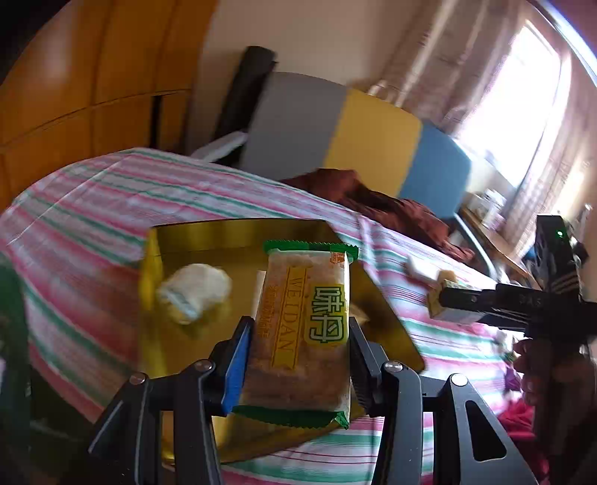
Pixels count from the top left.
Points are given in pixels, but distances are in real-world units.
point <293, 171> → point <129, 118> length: 81.5 cm
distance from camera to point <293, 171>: 99.7 cm
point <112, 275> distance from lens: 24.1 cm
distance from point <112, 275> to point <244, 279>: 19.5 cm
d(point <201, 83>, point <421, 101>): 125.5 cm
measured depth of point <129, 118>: 63.8 cm
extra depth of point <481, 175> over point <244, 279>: 80.0 cm
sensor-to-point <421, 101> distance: 85.8 cm
